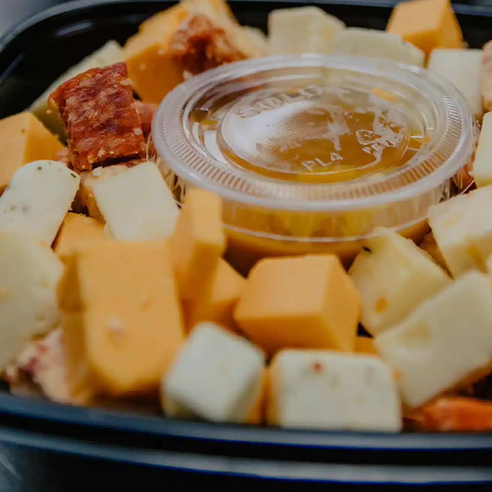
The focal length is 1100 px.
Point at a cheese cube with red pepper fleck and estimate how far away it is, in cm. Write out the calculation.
Location: (333, 391)
Opposite edges: (269, 384), (399, 400)
Apparent size = √((399 - 269)² + (400 - 384)²) = 131 px
Real size ≈ 2.4 cm
Distance from the camera = focal length · real size / apparent size = 1100 · 2.4 / 131 = 20.2 cm
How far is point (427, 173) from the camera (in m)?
0.255
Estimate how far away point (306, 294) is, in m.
0.211
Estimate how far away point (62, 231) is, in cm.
24.9
